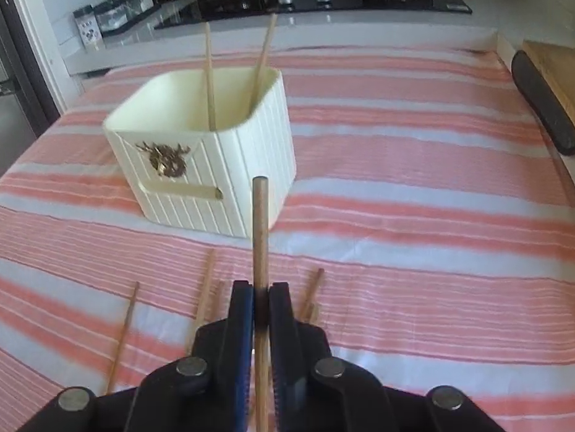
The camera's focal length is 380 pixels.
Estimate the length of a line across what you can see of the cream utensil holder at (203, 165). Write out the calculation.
Actual size ≈ 17.6 cm
Edge pixels: (130, 185), (287, 106)
Size in pixels = sqrt((287 - 130)^2 + (185 - 106)^2) = 176 px
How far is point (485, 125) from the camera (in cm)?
43.2
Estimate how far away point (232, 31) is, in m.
0.728
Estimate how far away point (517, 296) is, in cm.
25.6
